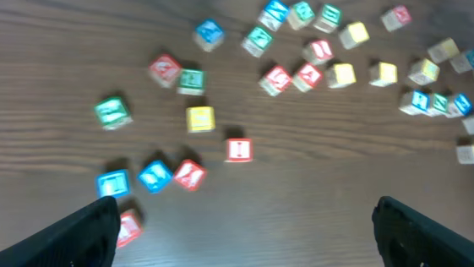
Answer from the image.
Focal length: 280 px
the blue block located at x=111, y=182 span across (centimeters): 3.5
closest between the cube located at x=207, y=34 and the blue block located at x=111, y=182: blue block
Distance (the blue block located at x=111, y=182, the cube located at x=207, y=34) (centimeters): 23.0
